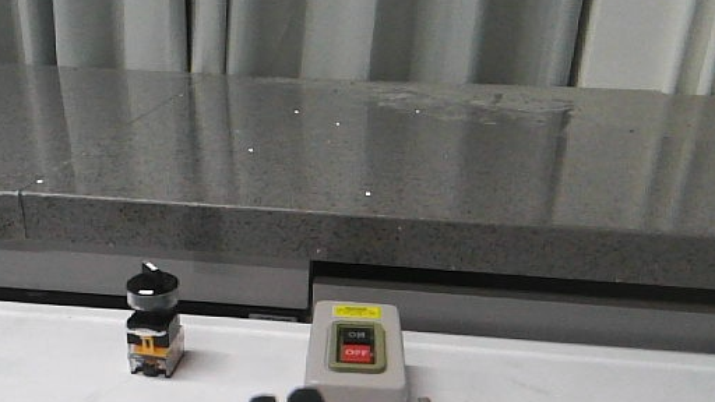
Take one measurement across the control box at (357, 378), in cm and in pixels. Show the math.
True size ≈ 5.6 cm
Opposite edges: (306, 375), (407, 381)
Size in the image = √((407 - 306)² + (381 - 375)²) = 101 px
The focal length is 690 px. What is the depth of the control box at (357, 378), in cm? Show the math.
Depth = focal length · true size / size in the image = 690 · 5.6 / 101 = 38.3 cm
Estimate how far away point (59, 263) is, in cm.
55.2
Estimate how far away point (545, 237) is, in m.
0.479
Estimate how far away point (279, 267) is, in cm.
52.9
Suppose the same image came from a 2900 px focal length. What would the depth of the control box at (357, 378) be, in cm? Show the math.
Depth = focal length · true size / size in the image = 2900 · 5.6 / 101 = 160.8 cm
